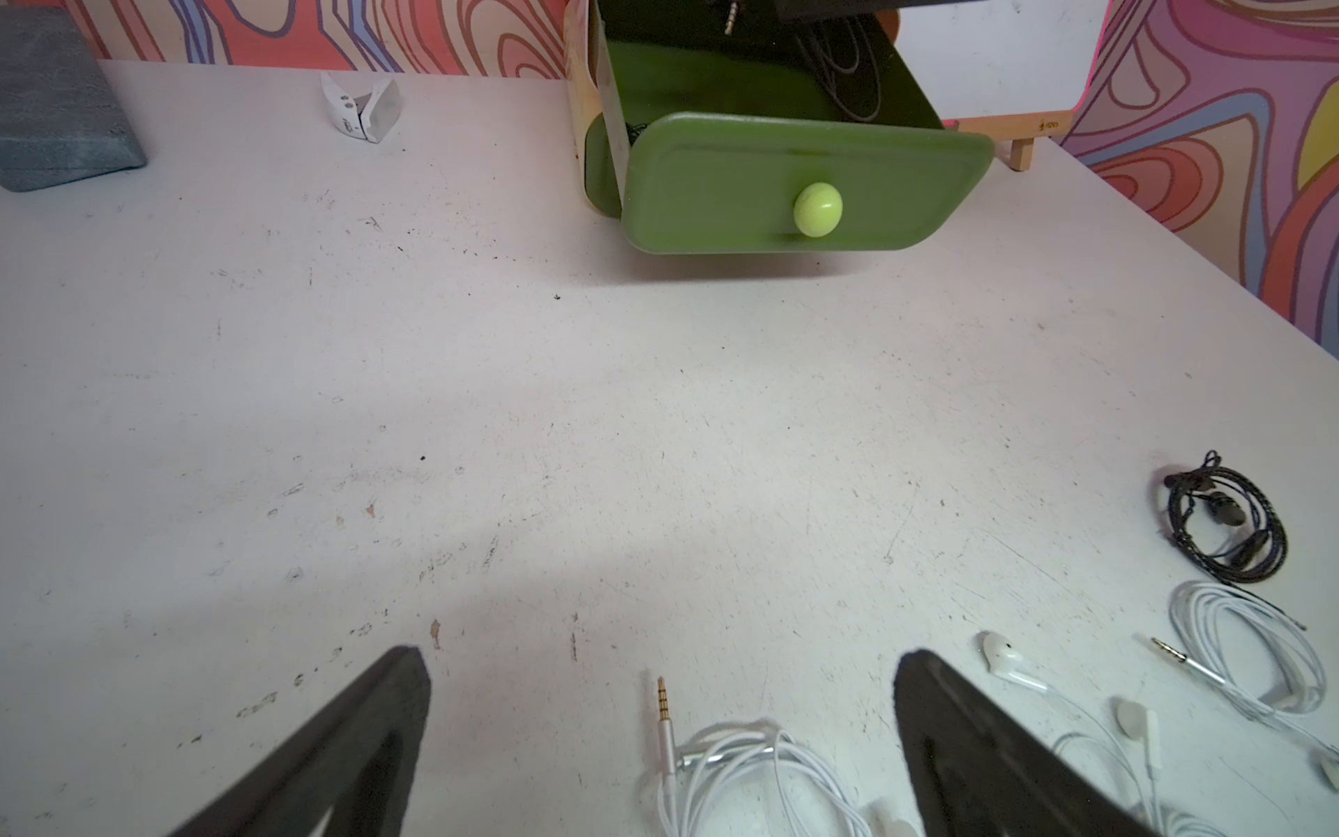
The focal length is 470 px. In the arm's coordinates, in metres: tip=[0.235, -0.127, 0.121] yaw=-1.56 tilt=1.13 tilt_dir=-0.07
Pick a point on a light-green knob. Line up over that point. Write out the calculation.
Light-green knob: pixel (820, 199)
Where the gripper would land: (623, 731)
Gap right in the image ≈ 0.075 m
Gap up in the image ≈ 0.199 m
Image right, in the arm's axes = (cos(yaw), sin(yaw)) = (cos(-1.56), sin(-1.56)) = (0.011, -1.000)
Image up, in the arm's axes = (-sin(yaw), cos(yaw)) = (1.000, 0.011)
Move = gap right · image right + gap up · image up = 0.075 · (0.011, -1.000) + 0.199 · (1.000, 0.011) = (0.200, -0.073) m
Goal = tip + move = (0.235, -0.127) + (0.200, -0.073) = (0.435, -0.200) m
Distance to move = √(0.200² + (-0.073)²) = 0.213 m
Already lined up (within 0.02 m)? 0.213 ≥ 0.02, so no
